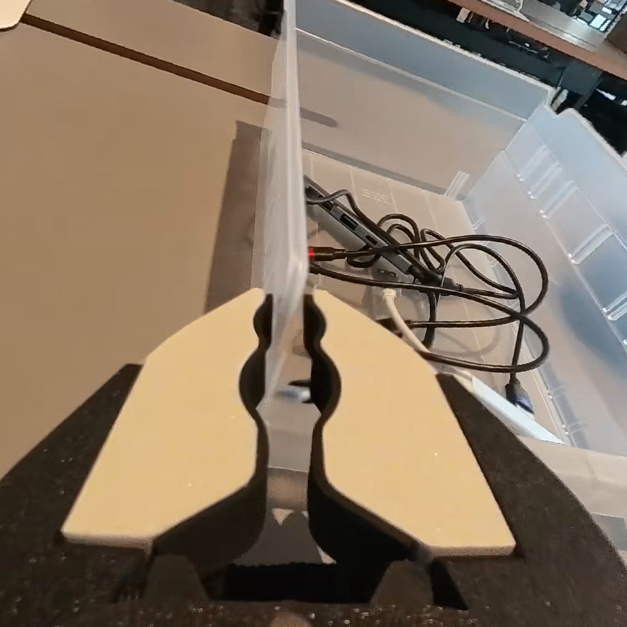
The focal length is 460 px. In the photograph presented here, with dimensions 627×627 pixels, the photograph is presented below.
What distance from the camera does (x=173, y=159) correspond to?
296 millimetres

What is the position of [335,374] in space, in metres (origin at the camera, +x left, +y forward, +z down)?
(-0.004, 0.096, 0.013)

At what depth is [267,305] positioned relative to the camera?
0.12 m

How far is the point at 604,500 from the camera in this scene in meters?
0.18

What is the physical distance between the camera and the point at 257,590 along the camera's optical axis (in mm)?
150

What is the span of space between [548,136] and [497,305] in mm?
159

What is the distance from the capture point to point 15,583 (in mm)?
55

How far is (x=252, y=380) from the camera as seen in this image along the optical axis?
98 millimetres

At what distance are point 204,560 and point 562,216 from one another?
316mm

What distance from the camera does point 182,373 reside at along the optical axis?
92 millimetres

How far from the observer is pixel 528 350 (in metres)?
0.29

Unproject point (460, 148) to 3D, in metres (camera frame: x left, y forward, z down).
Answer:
(-0.116, 0.375, -0.131)

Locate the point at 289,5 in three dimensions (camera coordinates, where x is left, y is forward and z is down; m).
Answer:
(0.015, 0.262, -0.174)

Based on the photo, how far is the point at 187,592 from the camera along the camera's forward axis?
0.06m
